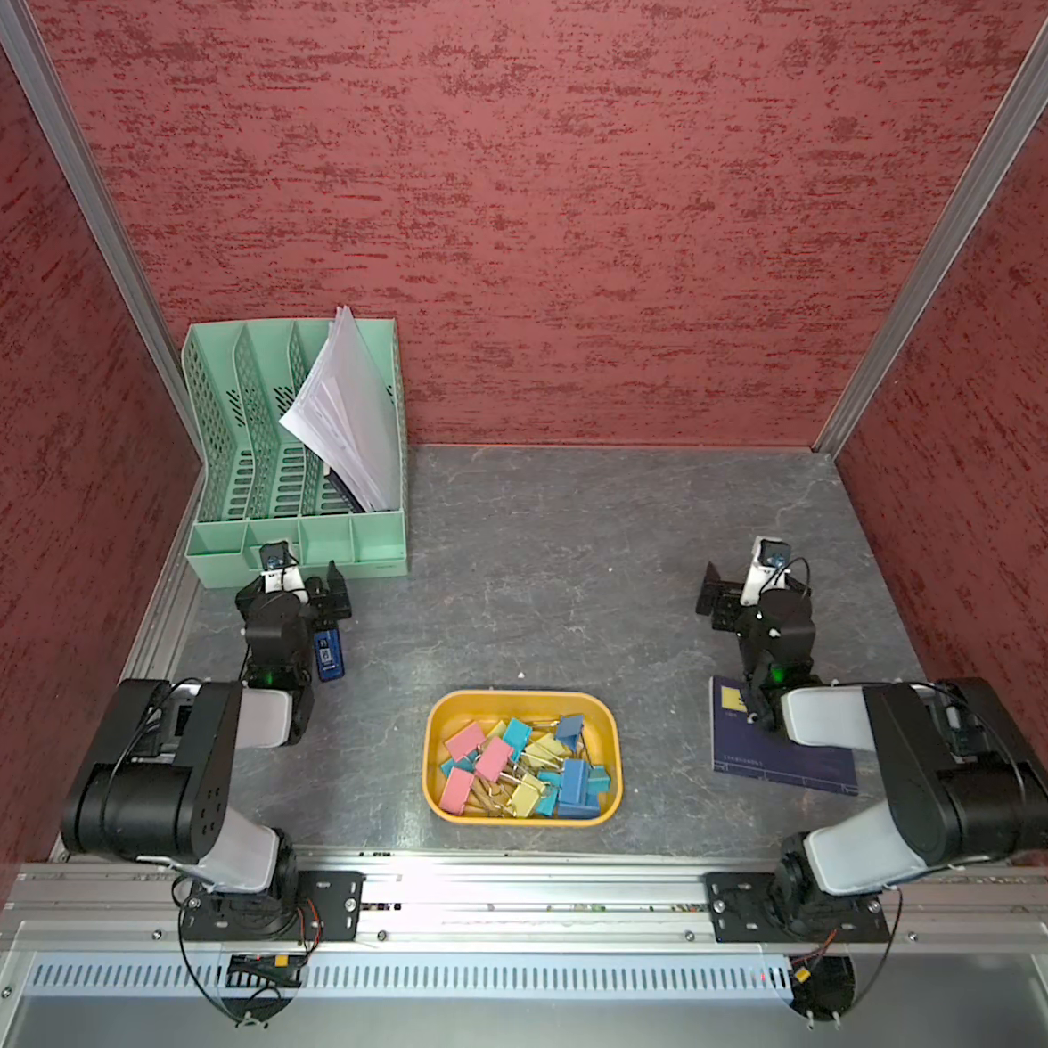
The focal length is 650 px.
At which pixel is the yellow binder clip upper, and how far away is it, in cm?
(524, 798), 80.4 cm
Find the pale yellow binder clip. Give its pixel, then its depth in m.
(544, 752), 0.847 m
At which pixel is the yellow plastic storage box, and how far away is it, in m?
(602, 710), 0.847 m
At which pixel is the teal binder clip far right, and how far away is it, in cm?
(515, 738), 84.2 cm
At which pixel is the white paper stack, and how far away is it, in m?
(346, 409), 0.956 m
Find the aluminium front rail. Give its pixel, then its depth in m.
(596, 911), 0.766 m
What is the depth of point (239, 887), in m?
0.61
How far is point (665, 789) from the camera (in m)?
0.85
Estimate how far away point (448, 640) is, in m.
0.98
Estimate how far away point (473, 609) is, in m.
1.02
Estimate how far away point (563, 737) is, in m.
0.85
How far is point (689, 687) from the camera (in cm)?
93.7
